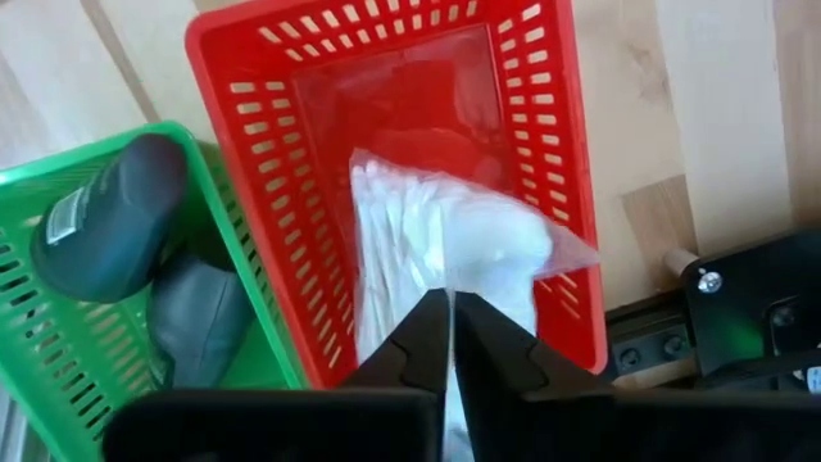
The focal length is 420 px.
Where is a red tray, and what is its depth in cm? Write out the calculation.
Pixel: (563, 193)
Edges: (244, 208), (580, 89)
Span in the image = √((580 − 244)² + (208 − 89)²) = 356 px
Physical span ≈ 11.4 cm
Distance = focal length × physical span / span in the image = 420 × 11.4 / 356 = 13.4 cm
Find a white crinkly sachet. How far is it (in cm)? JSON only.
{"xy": [448, 257], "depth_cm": 12.3}
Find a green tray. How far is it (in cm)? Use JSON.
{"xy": [51, 372], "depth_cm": 17.1}
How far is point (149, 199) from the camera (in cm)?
11.9
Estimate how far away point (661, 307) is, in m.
0.202
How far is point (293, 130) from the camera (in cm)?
17.6
